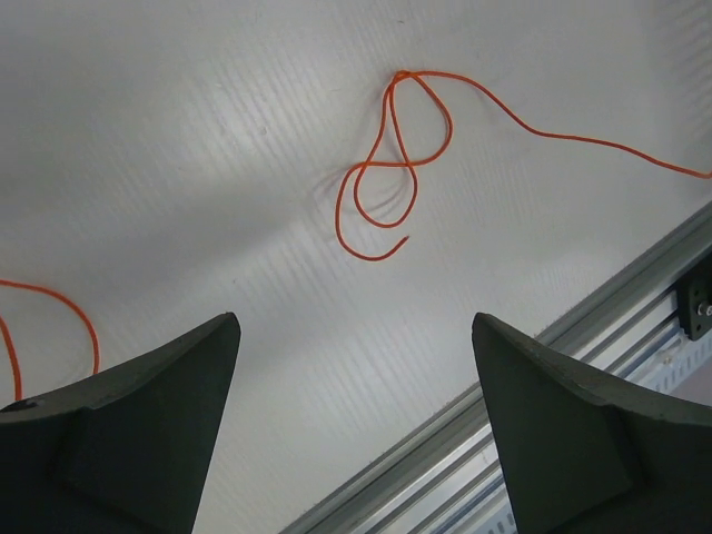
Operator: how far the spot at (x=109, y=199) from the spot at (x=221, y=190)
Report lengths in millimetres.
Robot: Approx. 45 millimetres
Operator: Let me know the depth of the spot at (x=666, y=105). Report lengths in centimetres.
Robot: Approx. 29.8 centimetres
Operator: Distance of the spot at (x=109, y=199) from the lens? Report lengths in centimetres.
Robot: Approx. 17.6 centimetres
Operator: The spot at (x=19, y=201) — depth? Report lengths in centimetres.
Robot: Approx. 16.3 centimetres
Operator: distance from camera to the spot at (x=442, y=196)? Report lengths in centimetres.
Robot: Approx. 24.2 centimetres
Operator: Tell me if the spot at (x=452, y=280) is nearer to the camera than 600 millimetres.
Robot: Yes
